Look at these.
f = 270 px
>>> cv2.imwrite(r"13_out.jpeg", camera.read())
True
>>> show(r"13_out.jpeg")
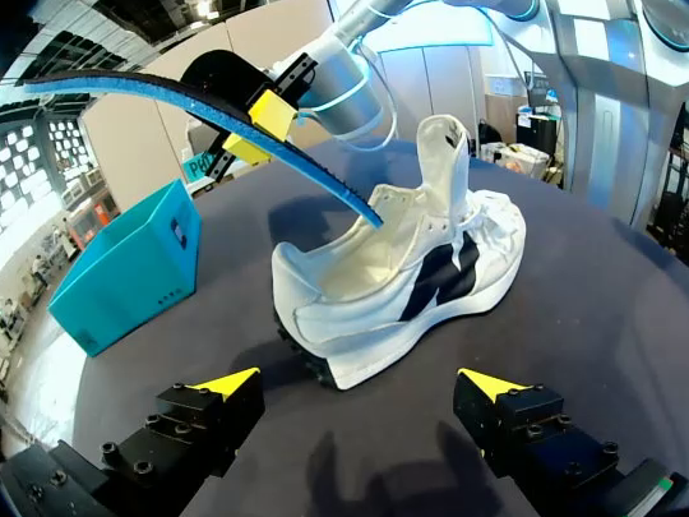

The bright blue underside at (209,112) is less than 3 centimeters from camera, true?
No.
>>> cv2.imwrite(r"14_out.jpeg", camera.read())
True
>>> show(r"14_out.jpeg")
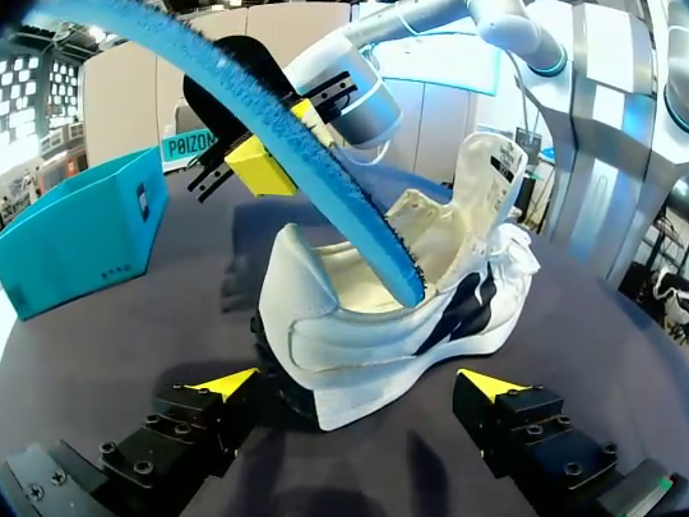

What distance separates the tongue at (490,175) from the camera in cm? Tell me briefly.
About 18.0 centimeters from the camera.
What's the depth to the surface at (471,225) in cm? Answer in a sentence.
It's roughly 19.6 centimeters from the lens.
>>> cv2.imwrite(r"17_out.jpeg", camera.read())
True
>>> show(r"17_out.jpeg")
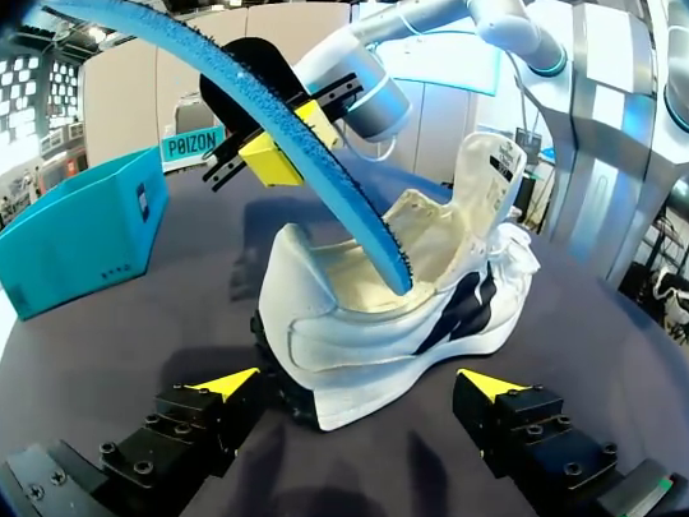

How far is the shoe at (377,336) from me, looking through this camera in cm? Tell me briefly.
13.1 centimeters.
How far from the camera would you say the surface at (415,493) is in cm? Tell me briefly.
Close to 11.2 centimeters.
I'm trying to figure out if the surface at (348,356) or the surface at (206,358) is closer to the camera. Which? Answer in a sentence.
That would be the surface at (348,356).
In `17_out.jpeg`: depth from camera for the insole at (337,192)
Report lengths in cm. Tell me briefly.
Estimated at 7.1 centimeters.
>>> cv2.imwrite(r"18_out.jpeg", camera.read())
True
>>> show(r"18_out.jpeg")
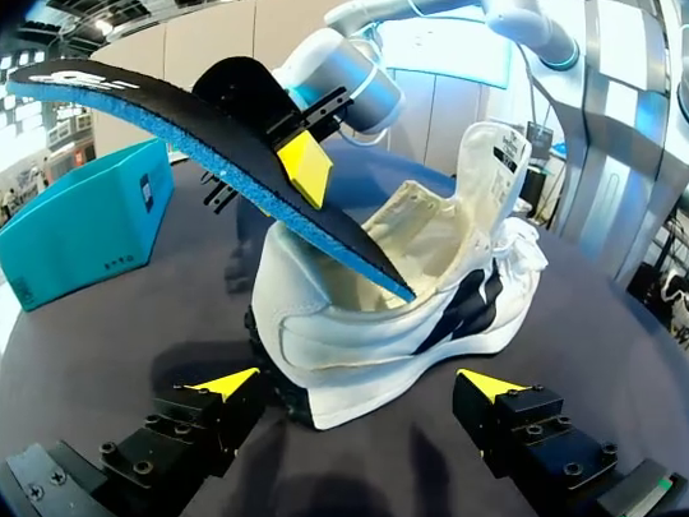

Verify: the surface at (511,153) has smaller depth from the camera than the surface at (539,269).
Yes.
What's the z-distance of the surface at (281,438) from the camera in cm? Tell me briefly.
Roughly 14.3 centimeters from the viewpoint.
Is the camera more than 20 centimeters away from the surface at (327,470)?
No.
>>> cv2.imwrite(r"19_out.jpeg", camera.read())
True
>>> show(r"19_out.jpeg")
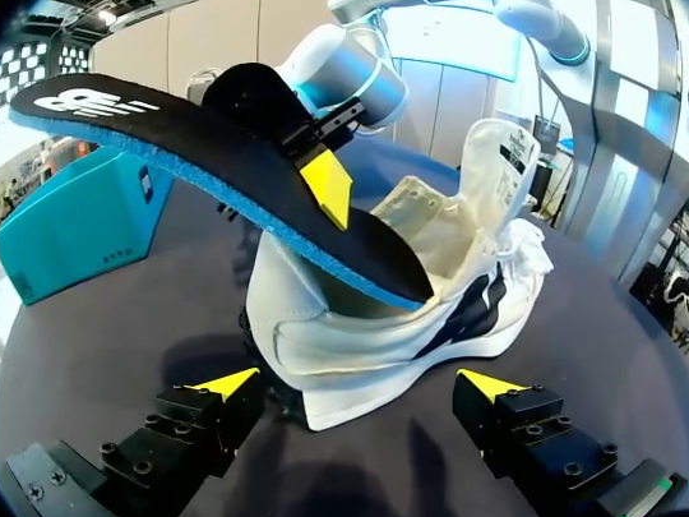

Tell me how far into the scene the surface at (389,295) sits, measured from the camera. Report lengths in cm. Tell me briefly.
Approximately 10.3 centimeters.
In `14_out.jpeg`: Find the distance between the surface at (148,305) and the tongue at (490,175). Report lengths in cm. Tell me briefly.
36.2 centimeters
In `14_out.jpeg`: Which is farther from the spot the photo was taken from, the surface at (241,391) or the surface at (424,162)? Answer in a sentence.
The surface at (424,162), it's more distant.
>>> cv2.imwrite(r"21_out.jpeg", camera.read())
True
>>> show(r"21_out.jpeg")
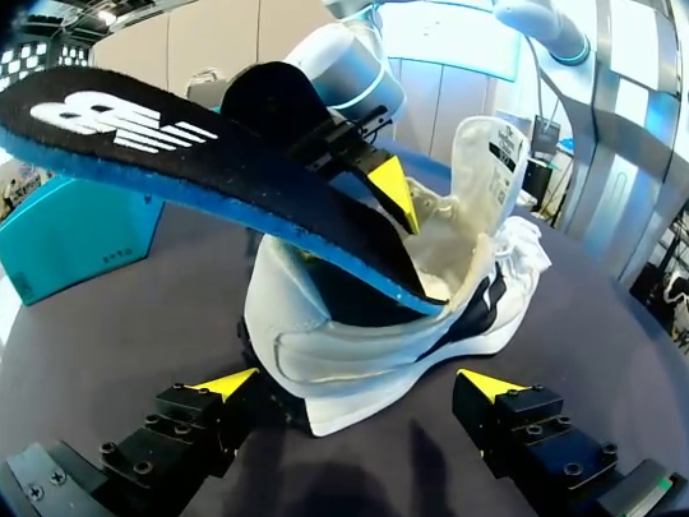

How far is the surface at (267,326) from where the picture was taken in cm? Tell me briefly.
Close to 11.3 centimeters.
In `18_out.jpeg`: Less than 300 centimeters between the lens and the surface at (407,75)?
Yes.
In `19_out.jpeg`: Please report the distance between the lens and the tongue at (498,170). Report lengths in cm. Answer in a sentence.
I'd estimate 15.6 centimeters.
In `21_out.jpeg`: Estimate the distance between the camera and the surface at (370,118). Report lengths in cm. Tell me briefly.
Roughly 18.4 centimeters from the viewpoint.
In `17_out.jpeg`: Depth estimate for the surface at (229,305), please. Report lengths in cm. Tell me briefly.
Roughly 25.5 centimeters from the viewpoint.
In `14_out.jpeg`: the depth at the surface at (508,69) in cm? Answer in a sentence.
The depth is 192.6 centimeters.
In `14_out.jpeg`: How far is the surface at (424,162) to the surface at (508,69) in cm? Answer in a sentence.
They're about 150.2 centimeters apart.
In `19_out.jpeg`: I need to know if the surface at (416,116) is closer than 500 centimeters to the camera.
Yes.
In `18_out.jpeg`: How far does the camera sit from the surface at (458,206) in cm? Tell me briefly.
19.4 centimeters or so.
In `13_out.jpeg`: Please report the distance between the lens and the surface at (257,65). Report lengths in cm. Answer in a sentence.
The depth is 167.3 centimeters.
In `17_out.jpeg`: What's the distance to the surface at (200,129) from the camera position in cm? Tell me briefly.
136.8 centimeters from the camera.
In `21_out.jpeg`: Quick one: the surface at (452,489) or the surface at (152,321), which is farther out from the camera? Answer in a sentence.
The surface at (152,321) is further.
